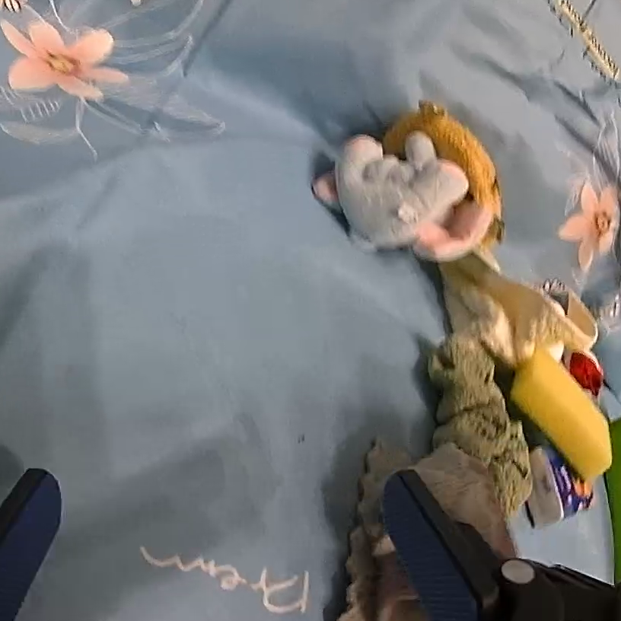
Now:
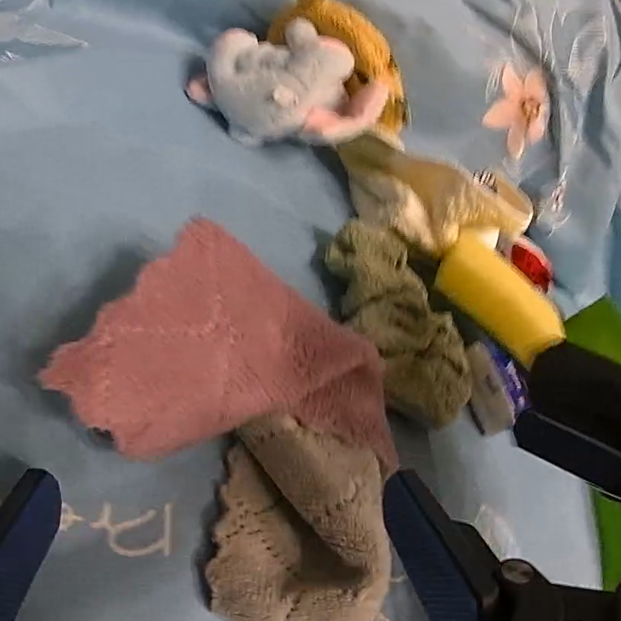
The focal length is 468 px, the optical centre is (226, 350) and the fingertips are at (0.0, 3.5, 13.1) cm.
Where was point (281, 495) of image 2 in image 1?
[392, 569]
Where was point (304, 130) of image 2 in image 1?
[417, 244]
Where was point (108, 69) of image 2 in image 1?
[250, 160]
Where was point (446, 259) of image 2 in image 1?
[521, 372]
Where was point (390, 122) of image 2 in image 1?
[487, 241]
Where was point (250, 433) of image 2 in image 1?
[374, 518]
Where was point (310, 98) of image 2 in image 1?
[428, 216]
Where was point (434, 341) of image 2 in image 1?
[507, 447]
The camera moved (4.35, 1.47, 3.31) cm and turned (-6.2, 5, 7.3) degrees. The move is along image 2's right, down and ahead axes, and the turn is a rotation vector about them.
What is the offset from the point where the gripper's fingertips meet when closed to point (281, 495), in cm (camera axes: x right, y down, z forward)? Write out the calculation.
Same point in image 1: (392, 569)
Lens distortion: too large to triangulate
Depth by eye ≈ 14.9 cm
Right of the camera ≈ 1.9 cm
Down from the camera ≈ 4.8 cm
From the fingertips = (right, down, depth) - fingertips = (1.9, 4.8, 14.9) - (0.0, 3.5, 13.1) = (1.9, 1.3, 1.8) cm
Would closing now pinch that exact spot? maybe
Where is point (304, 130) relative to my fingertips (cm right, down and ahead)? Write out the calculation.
Same point in image 1: (417, 244)
Lens distortion: too large to triangulate
Depth by eye ≈ 24.3 cm
Right of the camera ≈ 4.4 cm
Down from the camera ≈ -12.6 cm
From the fingertips = (right, down, depth) - fingertips = (4.4, -12.6, 24.3) - (0.0, 3.5, 13.1) = (4.4, -16.1, 11.2) cm
Would closing now pinch that exact spot? no
